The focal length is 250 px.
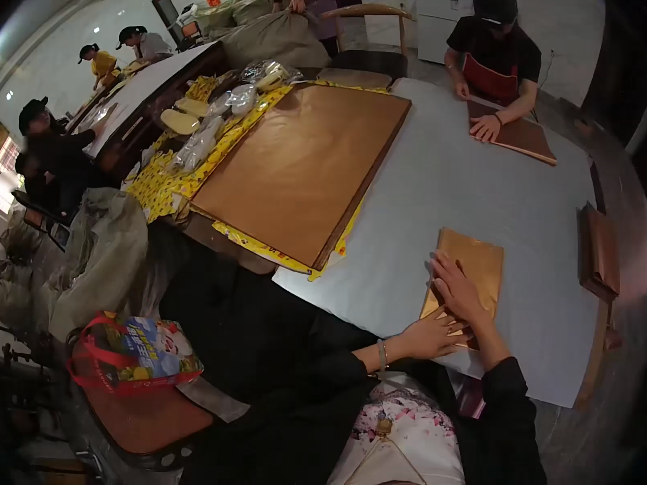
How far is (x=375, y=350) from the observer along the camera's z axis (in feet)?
1.367

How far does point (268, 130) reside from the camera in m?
0.822

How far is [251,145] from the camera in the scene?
796 millimetres

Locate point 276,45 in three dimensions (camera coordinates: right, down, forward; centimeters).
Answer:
(-24.3, -108.5, 102.2)

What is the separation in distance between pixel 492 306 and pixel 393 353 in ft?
0.833

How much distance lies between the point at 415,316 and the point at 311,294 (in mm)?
236

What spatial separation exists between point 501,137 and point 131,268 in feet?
4.263

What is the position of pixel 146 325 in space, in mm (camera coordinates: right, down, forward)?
(-454, 212, 493)

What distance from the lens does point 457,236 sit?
54.0cm

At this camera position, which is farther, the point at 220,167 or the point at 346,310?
the point at 220,167

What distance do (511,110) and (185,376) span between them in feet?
4.476

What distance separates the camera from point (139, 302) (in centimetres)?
64.2

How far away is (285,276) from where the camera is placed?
0.572 metres

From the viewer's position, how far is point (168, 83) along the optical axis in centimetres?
89.3

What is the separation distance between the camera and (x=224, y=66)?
1.134m

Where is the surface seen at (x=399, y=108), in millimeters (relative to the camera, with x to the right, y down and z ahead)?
(273, -473, 759)

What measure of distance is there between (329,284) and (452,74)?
96.2 centimetres

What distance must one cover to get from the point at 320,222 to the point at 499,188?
589mm

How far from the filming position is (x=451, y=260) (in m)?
0.497

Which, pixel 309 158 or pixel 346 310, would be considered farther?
pixel 309 158
